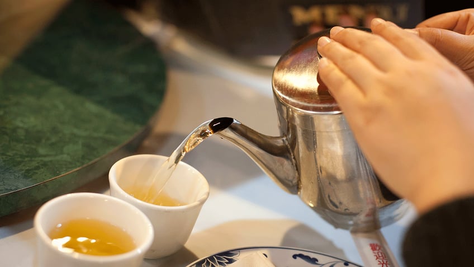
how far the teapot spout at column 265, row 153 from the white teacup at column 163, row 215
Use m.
Approximately 0.097 meters.
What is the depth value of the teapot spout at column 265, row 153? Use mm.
Approximately 599 millimeters.
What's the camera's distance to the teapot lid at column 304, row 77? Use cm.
Approximately 56.3 centimeters.
